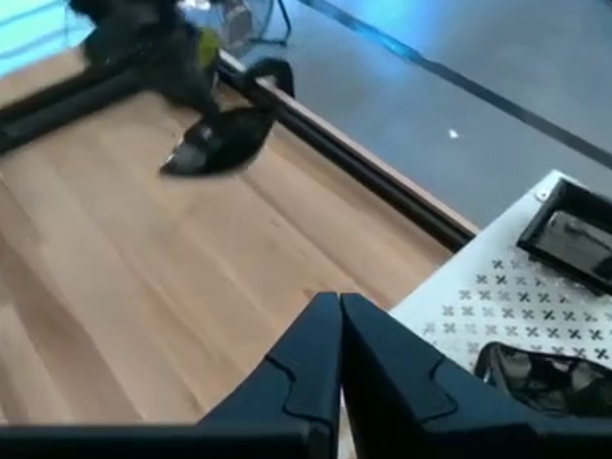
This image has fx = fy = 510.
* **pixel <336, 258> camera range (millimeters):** 512
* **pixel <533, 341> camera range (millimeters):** 281
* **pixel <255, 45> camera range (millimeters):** 2274
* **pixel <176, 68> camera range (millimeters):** 446
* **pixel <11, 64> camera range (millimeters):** 2330
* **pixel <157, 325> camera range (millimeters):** 472
